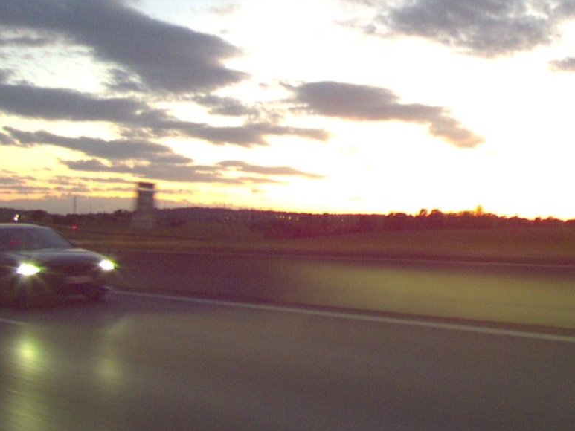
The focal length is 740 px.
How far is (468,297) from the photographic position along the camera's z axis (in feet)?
35.2

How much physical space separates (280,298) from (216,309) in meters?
1.30

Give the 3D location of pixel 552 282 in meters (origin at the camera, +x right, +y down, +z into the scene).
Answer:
(3.59, 0.89, 9.82)

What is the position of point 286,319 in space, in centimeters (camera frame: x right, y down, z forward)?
(-1, 153, 1128)

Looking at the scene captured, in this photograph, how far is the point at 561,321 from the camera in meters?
9.54

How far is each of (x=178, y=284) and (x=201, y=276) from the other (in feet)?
2.18

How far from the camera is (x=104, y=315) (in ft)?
39.9

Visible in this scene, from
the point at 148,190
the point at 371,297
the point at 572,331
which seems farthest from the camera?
the point at 148,190

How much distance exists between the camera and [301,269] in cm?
1329

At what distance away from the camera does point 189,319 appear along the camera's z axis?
38.4ft

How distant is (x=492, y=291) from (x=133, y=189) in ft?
148

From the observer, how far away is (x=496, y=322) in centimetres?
1015

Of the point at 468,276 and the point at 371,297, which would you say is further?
the point at 371,297

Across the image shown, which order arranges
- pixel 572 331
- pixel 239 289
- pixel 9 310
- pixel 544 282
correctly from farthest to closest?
pixel 239 289 → pixel 9 310 → pixel 544 282 → pixel 572 331

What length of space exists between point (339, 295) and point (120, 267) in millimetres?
6959

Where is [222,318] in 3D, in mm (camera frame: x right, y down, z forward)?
(-971, 1526, 11453)

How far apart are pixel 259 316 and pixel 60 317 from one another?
3.15 m

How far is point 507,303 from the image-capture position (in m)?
10.2

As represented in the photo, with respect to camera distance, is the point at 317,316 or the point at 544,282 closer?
the point at 544,282

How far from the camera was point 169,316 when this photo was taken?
1177 cm

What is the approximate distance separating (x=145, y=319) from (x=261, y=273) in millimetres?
3121

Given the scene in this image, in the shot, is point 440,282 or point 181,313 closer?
point 440,282

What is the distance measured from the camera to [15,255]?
1542 cm
